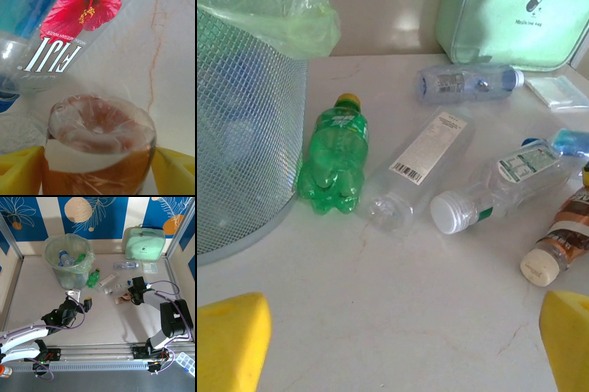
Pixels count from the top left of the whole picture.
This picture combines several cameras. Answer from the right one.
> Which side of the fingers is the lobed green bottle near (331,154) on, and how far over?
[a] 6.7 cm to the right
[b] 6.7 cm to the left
b
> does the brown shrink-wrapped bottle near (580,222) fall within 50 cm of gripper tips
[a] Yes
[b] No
a
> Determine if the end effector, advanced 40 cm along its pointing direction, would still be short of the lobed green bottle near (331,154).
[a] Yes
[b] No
b
